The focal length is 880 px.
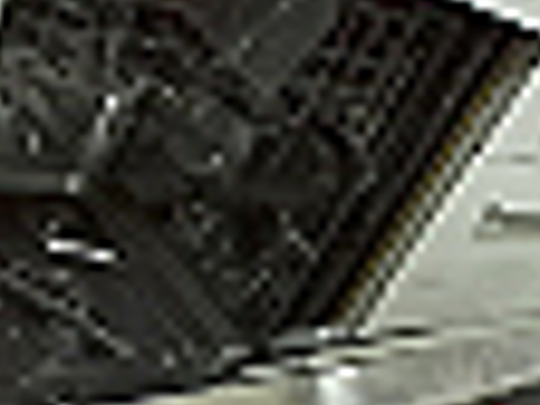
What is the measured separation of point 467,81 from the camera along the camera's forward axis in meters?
1.015

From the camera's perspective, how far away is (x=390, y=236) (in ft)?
3.659

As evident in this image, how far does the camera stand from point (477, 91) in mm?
1043

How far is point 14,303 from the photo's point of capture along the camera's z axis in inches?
51.21

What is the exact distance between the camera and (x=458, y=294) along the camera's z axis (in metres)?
1.288

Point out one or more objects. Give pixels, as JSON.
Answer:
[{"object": "built-in stainless-steel dishwasher", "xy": [313, 400]}, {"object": "brushed-metal dishwasher", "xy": [380, 380]}]
